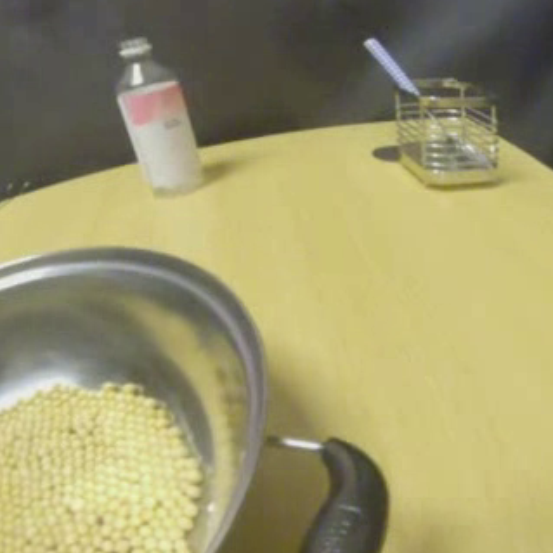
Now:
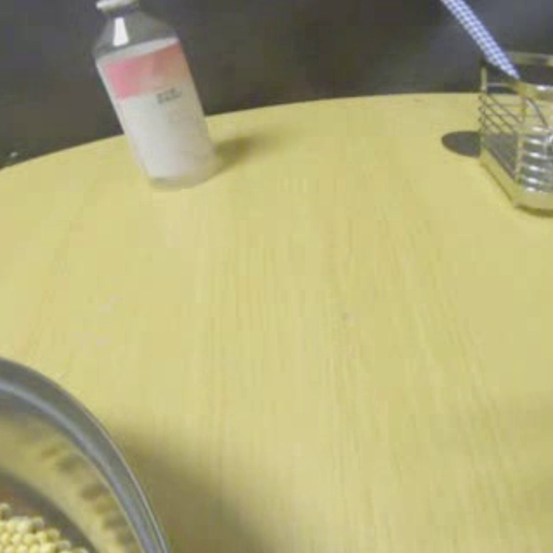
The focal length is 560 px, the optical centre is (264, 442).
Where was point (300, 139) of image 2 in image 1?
[266, 160]
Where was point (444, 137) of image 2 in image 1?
[374, 151]
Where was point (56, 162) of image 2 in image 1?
[66, 187]
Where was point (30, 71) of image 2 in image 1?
[44, 114]
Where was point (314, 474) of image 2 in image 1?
[311, 328]
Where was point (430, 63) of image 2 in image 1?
[360, 101]
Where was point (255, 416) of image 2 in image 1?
[265, 306]
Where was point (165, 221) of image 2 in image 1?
[173, 216]
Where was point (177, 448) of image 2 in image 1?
hidden
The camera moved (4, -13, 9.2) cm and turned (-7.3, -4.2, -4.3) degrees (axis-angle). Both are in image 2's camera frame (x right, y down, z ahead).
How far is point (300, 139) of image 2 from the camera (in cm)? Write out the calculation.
In image 1: (266, 160)
Lens distortion: too large to triangulate
Depth ≈ 40.8 cm
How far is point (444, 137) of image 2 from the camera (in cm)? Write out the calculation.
In image 1: (374, 151)
Lens distortion: too large to triangulate
Depth ≈ 37.0 cm
